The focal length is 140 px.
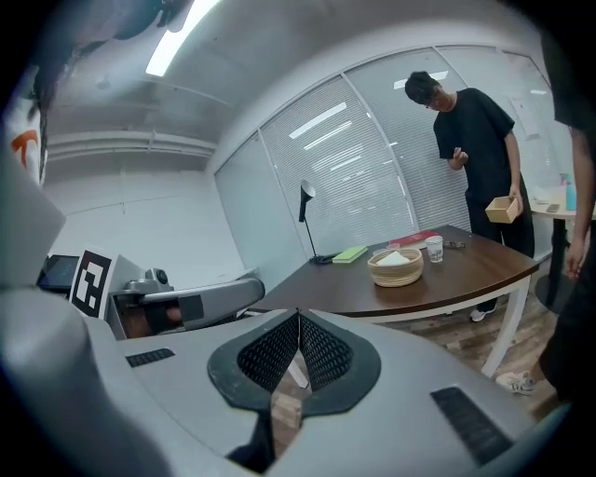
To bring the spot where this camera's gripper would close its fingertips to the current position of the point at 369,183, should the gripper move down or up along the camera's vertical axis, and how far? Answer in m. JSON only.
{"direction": "up", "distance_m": 0.513}

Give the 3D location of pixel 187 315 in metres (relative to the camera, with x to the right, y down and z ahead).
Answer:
(-0.092, 0.062, 0.089)

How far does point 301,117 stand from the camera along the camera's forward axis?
3.788ft

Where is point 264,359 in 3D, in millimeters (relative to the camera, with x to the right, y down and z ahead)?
(-21, 73, 70)

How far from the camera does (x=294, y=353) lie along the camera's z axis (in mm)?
96

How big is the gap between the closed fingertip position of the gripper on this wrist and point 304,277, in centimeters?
80.9

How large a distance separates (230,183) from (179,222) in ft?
2.875

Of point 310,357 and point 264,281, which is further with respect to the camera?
point 264,281

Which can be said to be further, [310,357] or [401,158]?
[401,158]

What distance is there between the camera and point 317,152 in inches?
46.48

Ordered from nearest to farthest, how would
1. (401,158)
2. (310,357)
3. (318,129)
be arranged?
(310,357) < (401,158) < (318,129)

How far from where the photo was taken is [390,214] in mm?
1016

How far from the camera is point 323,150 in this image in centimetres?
114.9

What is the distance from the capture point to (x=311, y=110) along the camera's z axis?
1.091 meters

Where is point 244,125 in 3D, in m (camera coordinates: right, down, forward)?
(-0.719, -1.505, 1.478)

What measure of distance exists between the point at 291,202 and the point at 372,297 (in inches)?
46.99

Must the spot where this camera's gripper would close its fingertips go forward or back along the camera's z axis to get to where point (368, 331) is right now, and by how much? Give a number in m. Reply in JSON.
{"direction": "back", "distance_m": 0.036}

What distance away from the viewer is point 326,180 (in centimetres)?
120.5

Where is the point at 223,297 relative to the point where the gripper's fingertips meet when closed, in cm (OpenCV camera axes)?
(-5.8, -0.3, 0.1)

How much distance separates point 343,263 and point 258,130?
171.3cm

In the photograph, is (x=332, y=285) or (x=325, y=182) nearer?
(x=332, y=285)

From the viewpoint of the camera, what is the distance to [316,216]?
1.328 meters

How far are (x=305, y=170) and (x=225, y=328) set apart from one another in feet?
4.614

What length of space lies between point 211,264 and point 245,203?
3.032 ft

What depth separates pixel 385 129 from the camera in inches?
34.19

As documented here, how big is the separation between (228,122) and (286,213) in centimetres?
171.2

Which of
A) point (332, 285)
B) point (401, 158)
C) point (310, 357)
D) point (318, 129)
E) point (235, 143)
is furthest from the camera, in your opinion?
point (235, 143)
